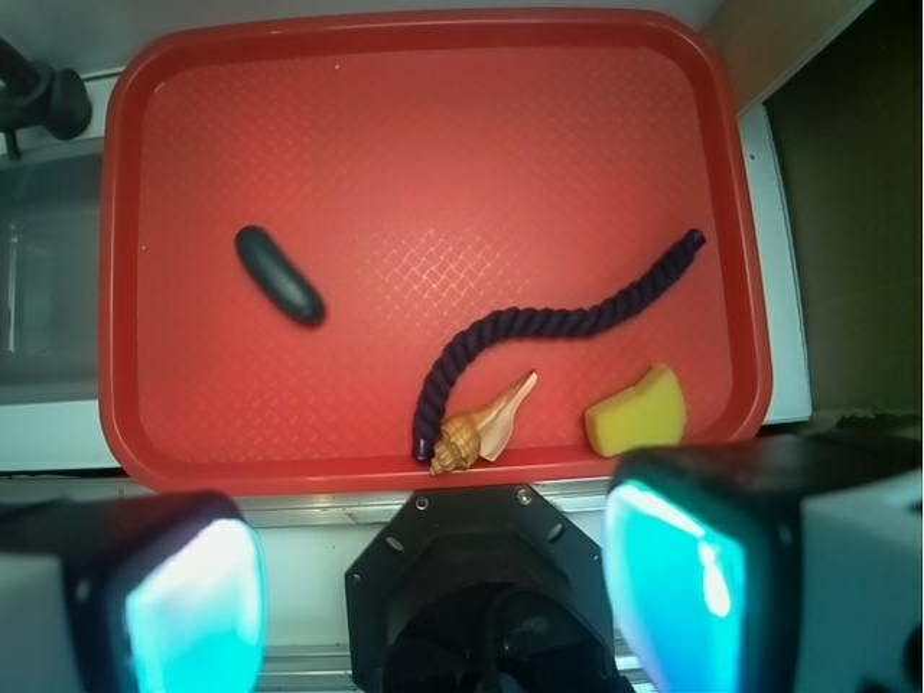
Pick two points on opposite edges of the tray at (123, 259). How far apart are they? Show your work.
True size: about 40.8 cm
Edges: (99, 270), (752, 229)
Apparent size = sqrt((752 - 99)^2 + (270 - 229)^2) = 654 px
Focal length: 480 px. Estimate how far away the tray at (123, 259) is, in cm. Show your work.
Depth = focal length * true size / apparent size = 480 * 40.8 / 654 = 29.9 cm
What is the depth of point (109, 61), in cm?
31.1
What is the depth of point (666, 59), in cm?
31.4
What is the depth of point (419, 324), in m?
0.296
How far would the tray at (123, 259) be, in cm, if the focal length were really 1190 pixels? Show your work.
Depth = focal length * true size / apparent size = 1190 * 40.8 / 654 = 74.2 cm
